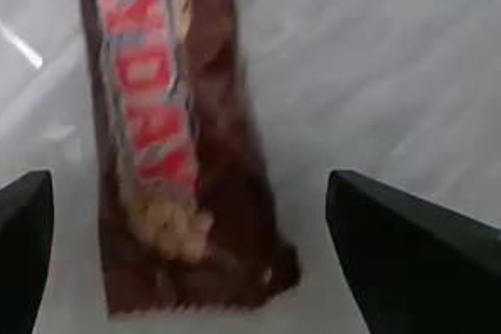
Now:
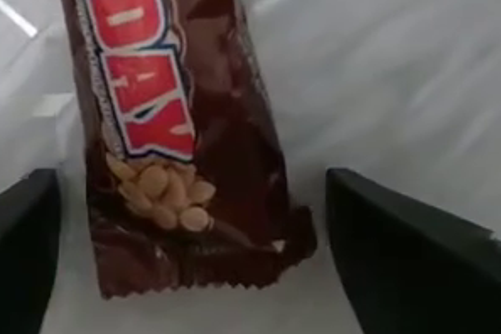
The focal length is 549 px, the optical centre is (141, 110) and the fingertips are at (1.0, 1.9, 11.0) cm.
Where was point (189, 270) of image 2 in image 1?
[187, 293]
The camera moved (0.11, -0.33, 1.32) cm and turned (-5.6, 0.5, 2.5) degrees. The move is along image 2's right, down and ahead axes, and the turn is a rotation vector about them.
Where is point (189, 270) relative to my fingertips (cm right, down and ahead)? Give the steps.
Match in image 1: (187, 293)
Lens distortion: small
Corrected for the turn = (187, 293) rotated by (5.6, -0.5, -2.5) degrees = (188, 233)
Parallax in y = 233 - 270 = -37 px
Pixels from centre = 233 - 110 = 123 px
Depth = (focal length * move down - pixels from centre * move ahead) / parallax = (549 * (-0.33) - 123 * 1.32) / (-37) = (-181.17 - 162.36) / (-37) = -343.53 / (-37) = 9.3 cm
Right of the camera = (x - centre x) * depth / focal length = (189 - 141) * 9.3 / 549 = 0.8 cm
Down from the camera = (y - centre y) * depth / focal length = (270 - 110) * 9.3 / 549 = 2.7 cm
Offset = (right, down, depth) - fingertips = (0.8, 2.7, 9.3) - (1.0, 1.9, 11.0) = (-0.2, 0.8, -1.7) cm
Would the fingertips close on that exact spot? yes
